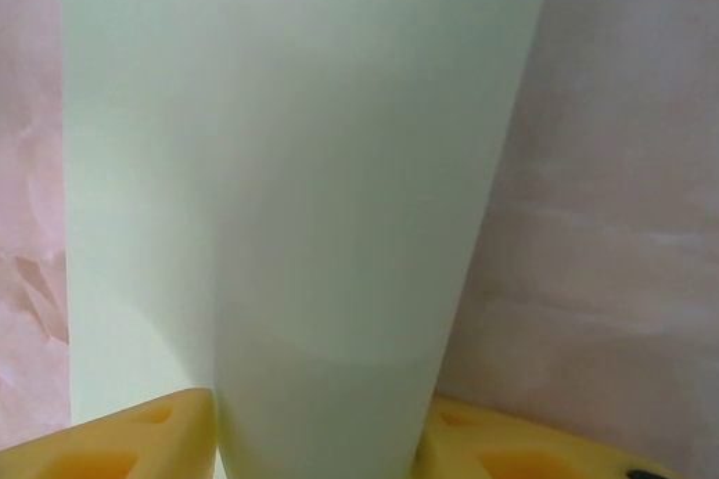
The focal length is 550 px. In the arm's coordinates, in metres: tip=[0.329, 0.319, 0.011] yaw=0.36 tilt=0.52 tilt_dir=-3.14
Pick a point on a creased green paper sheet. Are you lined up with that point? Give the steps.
Creased green paper sheet: pixel (295, 43)
Spot straight below the gripper: (310, 413)
Gap right in the picture ~ -0.002 m
Gap up in the picture ~ 0.061 m
Picture right, in the arm's axes = (cos(yaw), sin(yaw)) = (cos(0.36), sin(0.36)) = (0.936, 0.352)
Picture up, in the arm's axes = (-sin(yaw), cos(yaw)) = (-0.352, 0.936)
Move = gap right * picture right + gap up * picture up = -0.002 * (0.936, 0.352) + 0.061 * (-0.352, 0.936) = (-0.023, 0.056) m
Target = tip + move = (0.329, 0.319) + (-0.023, 0.056) = (0.306, 0.375) m
Distance to move = sqrt((-0.023)**2 + 0.056**2) = 0.061 m
Lined up (within 0.02 m)? 0.061 >= 0.02, so no
